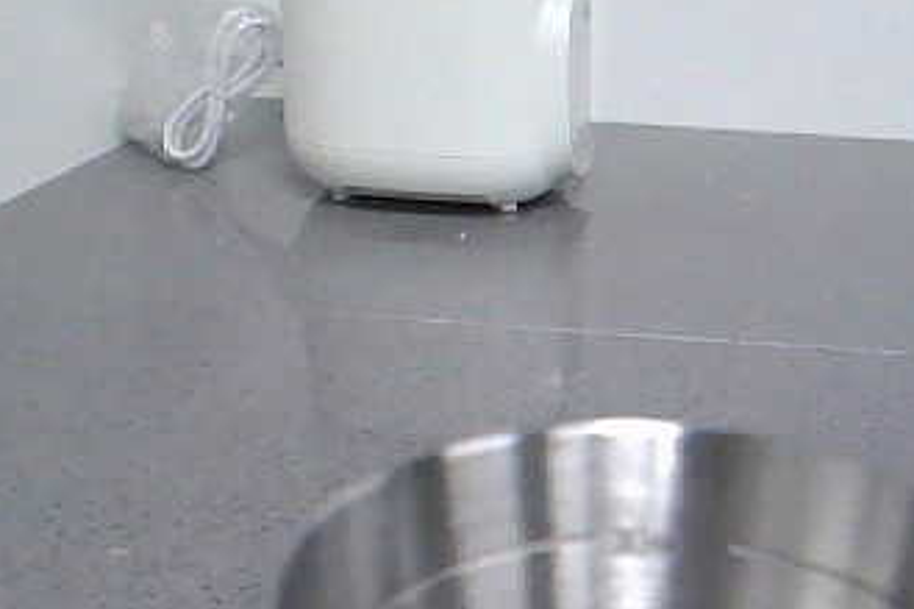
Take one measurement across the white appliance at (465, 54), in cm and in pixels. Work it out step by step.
Physical span ≈ 19.0 cm
Opposite edges: (284, 54), (587, 54)
Apparent span = 587 − 284 = 303 px
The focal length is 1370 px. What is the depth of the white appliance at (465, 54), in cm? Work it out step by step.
Distance = focal length × physical span ÷ apparent span = 1370 × 19.0 ÷ 303 = 85.9 cm
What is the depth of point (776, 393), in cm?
66.4
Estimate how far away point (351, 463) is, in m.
0.565
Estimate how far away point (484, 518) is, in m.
0.106
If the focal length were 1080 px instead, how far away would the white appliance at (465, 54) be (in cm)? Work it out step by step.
Distance = focal length × physical span ÷ apparent span = 1080 × 19.0 ÷ 303 = 67.7 cm
